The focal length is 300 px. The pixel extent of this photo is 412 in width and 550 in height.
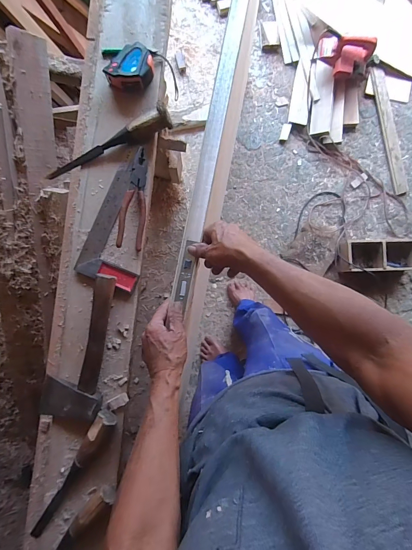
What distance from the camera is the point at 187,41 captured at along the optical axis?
4.308 ft

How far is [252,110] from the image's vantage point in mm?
1308

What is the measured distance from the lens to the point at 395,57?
140.5cm

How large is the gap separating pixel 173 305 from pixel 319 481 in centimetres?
35.4

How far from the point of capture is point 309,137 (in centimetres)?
129.7

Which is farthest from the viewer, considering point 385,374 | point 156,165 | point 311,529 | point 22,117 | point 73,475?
point 156,165

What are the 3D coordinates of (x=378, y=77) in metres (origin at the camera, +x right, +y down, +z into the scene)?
(0.736, -0.840, 1.296)

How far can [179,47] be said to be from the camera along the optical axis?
4.294 feet

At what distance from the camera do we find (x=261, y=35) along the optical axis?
1305 millimetres

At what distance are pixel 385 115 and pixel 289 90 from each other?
1.399ft

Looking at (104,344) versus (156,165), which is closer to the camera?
(104,344)

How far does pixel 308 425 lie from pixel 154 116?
0.55m

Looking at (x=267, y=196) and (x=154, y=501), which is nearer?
(x=154, y=501)

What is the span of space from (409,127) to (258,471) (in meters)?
1.56

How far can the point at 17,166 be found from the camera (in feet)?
2.37

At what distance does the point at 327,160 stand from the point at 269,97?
370 mm

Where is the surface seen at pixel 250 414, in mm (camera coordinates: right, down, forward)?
(57, 177, 388)

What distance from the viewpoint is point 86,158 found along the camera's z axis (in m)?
0.60

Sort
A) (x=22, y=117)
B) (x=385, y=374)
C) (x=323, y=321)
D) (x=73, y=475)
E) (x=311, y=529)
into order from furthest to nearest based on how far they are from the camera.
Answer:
(x=22, y=117), (x=73, y=475), (x=323, y=321), (x=385, y=374), (x=311, y=529)

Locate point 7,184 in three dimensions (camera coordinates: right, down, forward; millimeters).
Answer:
(-464, -211, 713)

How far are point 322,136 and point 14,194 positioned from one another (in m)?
1.16

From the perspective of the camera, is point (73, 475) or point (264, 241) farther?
point (264, 241)

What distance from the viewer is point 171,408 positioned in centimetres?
44.6
